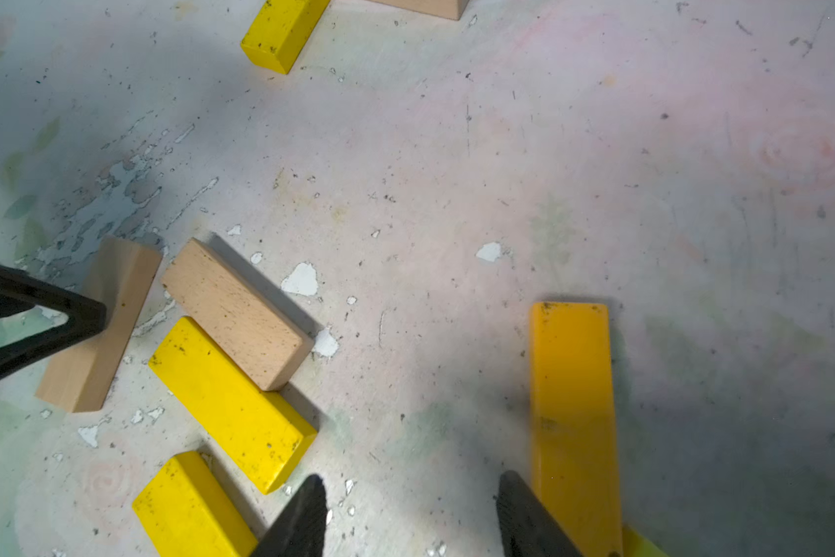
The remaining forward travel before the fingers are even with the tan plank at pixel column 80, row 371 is 8.1 centimetres.
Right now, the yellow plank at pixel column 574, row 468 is 7.3 centimetres from the gripper tips.
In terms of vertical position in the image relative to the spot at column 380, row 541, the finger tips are further up.
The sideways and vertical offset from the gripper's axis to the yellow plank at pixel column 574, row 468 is 6.5 centimetres right and 2.4 centimetres down.
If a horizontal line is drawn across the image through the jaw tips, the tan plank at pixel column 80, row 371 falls above it.
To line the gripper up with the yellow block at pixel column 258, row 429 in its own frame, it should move 6.7 centimetres left and 3.2 centimetres down.
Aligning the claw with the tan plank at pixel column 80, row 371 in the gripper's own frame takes 17.7 centimetres left and 2.8 centimetres down.
